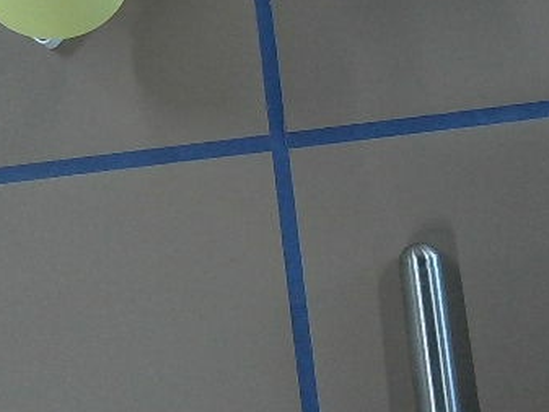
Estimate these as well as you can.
Prompt: Judging from the image, how far is the point at (x=10, y=207) from the point at (x=25, y=227), in cm?
Response: 1.5 cm or so.

Prompt: Judging from the image, how far is the point at (x=282, y=157) from the point at (x=367, y=21), in cm?
Response: 9.5 cm or so.

Prompt: Judging from the image, how far is the point at (x=232, y=7) from the point at (x=10, y=362), in cm?
Response: 24.3 cm or so.

Prompt: depth from camera for the point at (x=41, y=129)
[cm]
Response: Somewhere near 45.0 cm.

